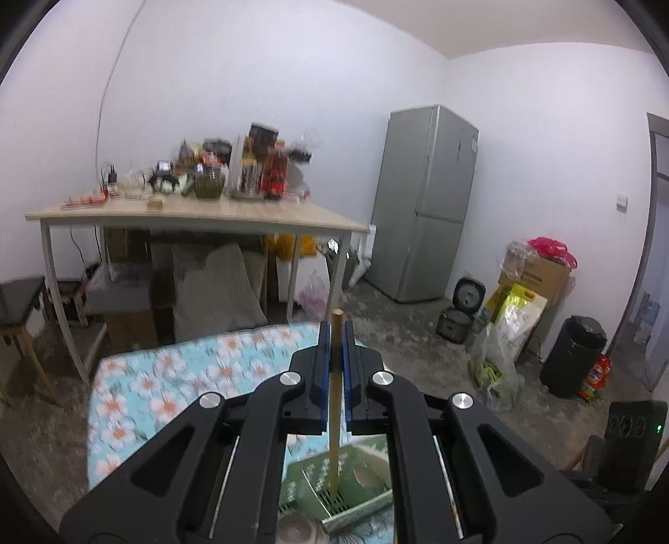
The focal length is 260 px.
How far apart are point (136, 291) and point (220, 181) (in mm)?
554

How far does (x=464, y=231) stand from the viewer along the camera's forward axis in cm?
219.1

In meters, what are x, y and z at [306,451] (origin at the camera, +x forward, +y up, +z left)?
(0.299, -0.268, 0.043)

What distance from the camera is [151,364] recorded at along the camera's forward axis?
362 mm

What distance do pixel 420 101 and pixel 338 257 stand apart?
7.515ft

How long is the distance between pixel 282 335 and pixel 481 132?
2465mm

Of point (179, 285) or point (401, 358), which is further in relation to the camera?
point (401, 358)

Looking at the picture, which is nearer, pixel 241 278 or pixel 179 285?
pixel 179 285

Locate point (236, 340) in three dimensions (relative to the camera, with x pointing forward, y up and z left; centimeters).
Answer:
(47.8, -14.9, 20.3)

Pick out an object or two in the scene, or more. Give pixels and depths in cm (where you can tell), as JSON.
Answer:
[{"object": "wooden chopstick", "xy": [335, 402]}, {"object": "grey fridge", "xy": [422, 205], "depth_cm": 181.8}, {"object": "green utensil holder", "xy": [360, 498]}, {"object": "wooden table", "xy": [201, 214], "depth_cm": 65.3}, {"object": "black bin", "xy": [575, 356]}]

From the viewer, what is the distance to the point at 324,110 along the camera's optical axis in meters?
1.869

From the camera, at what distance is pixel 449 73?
6.914 ft

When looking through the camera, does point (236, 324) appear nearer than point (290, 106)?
Yes

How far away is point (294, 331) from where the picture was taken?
0.567 meters

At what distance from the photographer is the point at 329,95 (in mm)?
1833

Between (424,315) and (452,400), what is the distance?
6.593ft

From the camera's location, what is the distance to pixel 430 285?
2.175m

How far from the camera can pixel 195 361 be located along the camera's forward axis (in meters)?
0.405
